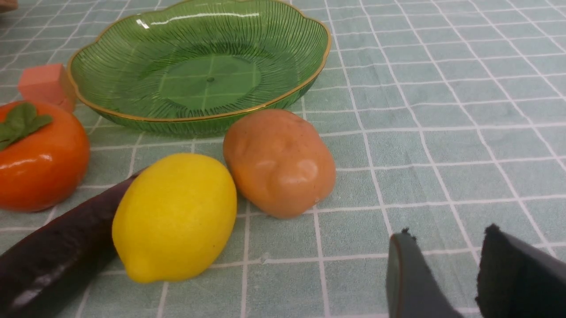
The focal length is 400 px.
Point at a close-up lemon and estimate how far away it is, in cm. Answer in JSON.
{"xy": [177, 208], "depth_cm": 21.4}
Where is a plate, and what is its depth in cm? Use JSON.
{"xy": [199, 62], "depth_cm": 44.2}
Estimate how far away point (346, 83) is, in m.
0.398
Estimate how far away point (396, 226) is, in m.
0.270
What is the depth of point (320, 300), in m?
0.234
